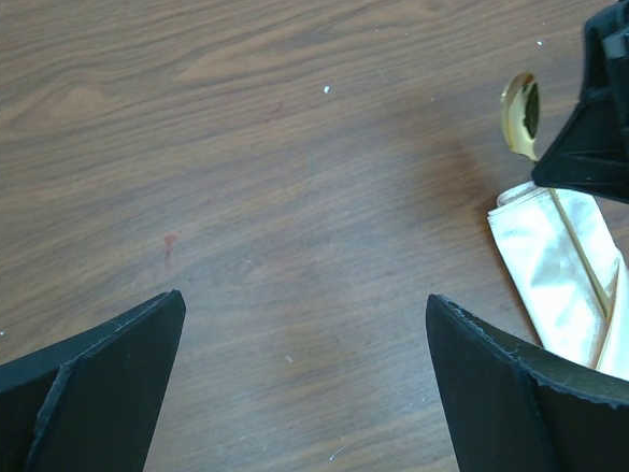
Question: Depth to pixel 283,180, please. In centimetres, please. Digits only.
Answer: 33.2

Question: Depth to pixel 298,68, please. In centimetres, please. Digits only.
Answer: 34.5

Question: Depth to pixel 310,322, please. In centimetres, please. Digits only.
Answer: 31.7

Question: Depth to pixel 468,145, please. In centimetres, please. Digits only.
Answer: 33.9

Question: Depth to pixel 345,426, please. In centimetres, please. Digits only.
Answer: 30.7

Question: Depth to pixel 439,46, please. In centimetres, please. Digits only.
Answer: 35.1

